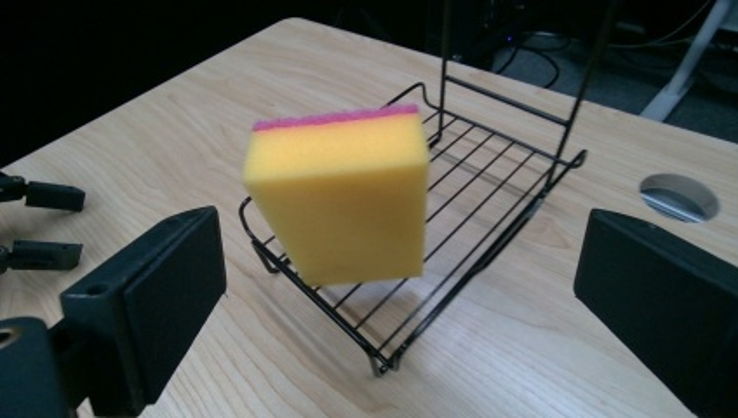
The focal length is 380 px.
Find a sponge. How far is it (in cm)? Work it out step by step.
Location: (336, 164)
Edge pixels: (258, 205), (425, 188)
Size in pixels = √((425 − 258)² + (205 − 188)²) = 168 px
Actual size ≈ 6.5 cm
Depth = focal length × actual size ÷ size in pixels = 380 × 6.5 ÷ 168 = 14.7 cm
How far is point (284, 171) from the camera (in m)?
0.138
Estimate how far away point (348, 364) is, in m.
0.228
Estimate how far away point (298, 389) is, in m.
0.223
